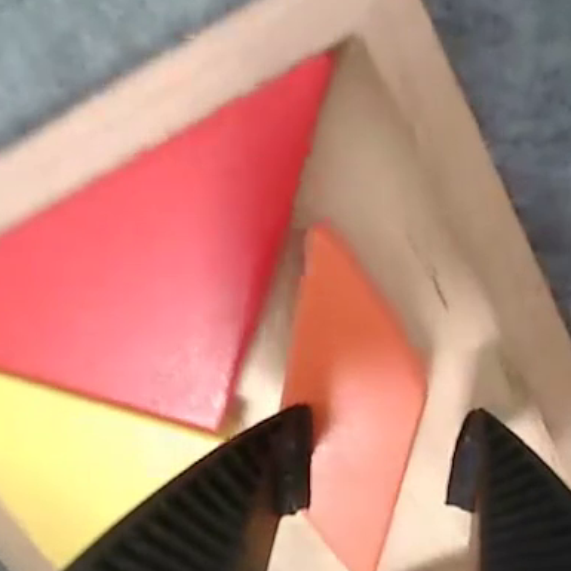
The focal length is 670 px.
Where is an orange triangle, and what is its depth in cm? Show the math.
Position in the image: (359, 390)
Endpoints: (284, 395), (420, 417)
Span in the image = √((420 - 284)² + (417 - 395)²) = 138 px
Actual span ≈ 2.7 cm
Depth = focal length · actual span / span in the image = 670 · 2.7 / 138 = 13.1 cm
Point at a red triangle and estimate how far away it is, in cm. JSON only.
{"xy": [146, 303], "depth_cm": 12.2}
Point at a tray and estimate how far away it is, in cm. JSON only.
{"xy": [515, 309], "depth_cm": 11.2}
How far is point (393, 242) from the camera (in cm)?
11.5
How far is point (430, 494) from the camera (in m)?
0.138
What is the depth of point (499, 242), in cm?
10.7
